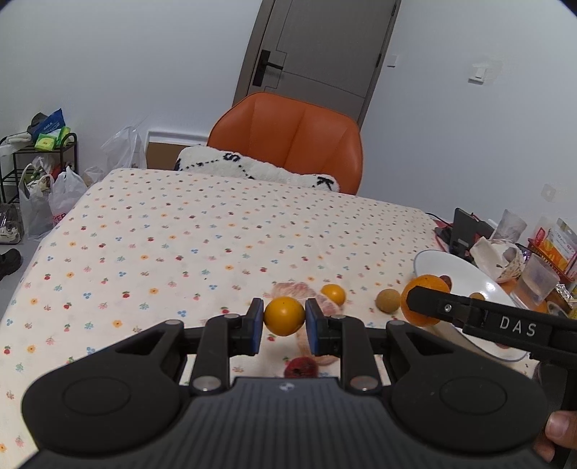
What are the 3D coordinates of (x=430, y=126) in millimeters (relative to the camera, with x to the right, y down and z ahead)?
(733, -584, 1137)

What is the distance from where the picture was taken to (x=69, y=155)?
1196 millimetres

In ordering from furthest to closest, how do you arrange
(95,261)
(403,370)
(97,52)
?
(97,52)
(95,261)
(403,370)

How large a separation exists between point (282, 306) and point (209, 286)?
12.2cm

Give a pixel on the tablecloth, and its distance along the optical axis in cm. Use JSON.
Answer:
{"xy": [162, 245], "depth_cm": 26.6}

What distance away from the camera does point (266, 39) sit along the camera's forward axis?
124.5 centimetres

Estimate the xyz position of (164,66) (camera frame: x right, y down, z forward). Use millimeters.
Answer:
(-711, -1014, 1198)

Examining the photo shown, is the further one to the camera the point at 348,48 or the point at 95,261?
the point at 348,48

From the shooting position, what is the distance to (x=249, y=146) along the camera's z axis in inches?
31.52

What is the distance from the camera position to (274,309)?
138 millimetres

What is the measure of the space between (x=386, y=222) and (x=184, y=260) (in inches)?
15.07

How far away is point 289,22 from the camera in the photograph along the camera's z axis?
1206 millimetres

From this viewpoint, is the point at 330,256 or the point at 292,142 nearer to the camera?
the point at 330,256

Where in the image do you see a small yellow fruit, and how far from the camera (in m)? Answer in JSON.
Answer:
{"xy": [284, 316], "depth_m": 0.136}

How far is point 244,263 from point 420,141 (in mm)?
1309

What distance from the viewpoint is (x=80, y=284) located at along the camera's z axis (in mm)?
186

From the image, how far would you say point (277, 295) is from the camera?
24.3 cm

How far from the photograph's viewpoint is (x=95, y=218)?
267mm

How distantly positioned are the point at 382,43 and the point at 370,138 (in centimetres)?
72.3
